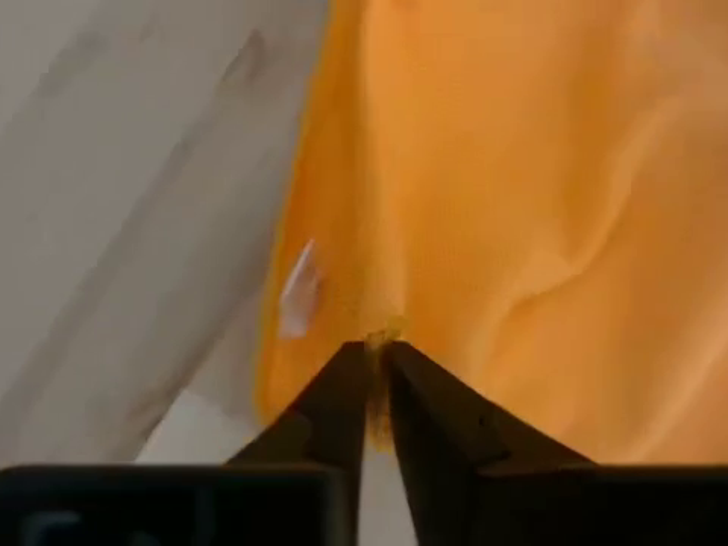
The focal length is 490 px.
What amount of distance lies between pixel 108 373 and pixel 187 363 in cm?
2.5

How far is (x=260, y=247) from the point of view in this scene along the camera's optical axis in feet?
0.541

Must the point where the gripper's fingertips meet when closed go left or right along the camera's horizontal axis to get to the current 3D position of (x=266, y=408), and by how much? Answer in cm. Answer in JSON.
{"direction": "left", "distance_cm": 3.7}

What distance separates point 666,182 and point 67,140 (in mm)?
210

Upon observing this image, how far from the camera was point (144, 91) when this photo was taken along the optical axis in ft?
0.521

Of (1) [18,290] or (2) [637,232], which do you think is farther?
(2) [637,232]

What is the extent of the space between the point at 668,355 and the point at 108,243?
0.198 m

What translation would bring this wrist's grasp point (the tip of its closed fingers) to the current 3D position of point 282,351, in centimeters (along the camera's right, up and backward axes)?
(-3.1, -0.6, -4.9)

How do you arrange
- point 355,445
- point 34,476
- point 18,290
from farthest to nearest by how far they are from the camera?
point 18,290 → point 355,445 → point 34,476

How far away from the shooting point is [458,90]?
0.173 meters

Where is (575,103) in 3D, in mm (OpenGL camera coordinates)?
(75, 61, -181)

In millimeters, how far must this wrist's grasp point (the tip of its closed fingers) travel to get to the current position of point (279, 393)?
62

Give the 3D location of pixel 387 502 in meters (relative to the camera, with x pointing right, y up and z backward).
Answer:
(0.008, -0.080, -0.172)

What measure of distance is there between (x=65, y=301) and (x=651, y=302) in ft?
0.666

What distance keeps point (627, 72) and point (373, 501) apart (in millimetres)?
178

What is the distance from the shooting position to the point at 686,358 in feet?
0.598

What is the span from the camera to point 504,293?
172 millimetres

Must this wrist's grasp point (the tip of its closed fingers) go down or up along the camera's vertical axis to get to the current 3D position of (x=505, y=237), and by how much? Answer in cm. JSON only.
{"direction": "up", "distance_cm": 3.1}

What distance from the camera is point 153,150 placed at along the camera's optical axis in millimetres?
159

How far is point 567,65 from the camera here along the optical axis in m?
0.180

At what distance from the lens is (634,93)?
18.4 cm

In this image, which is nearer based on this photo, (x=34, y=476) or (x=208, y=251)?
(x=34, y=476)

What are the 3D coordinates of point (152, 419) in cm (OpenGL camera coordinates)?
(-7.0, -4.8, -15.9)

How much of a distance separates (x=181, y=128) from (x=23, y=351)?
0.088 m

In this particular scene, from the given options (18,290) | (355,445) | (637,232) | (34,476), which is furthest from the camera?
(637,232)

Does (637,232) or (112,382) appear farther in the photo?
(637,232)

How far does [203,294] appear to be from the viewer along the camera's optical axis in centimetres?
16.2
